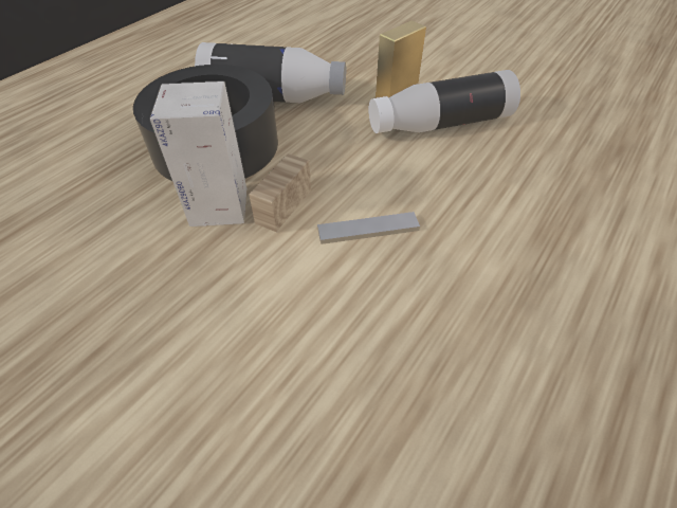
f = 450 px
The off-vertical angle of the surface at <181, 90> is 90 degrees.
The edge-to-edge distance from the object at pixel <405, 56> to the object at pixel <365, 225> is 148 mm.
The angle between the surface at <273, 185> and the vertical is 90 degrees.
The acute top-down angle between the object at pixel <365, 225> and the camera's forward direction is 80 degrees.
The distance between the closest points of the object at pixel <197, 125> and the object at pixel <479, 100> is 126 mm.
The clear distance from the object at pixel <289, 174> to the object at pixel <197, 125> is 8 mm.
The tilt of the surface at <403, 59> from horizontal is 90 degrees.
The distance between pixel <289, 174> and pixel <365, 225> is 69 mm.
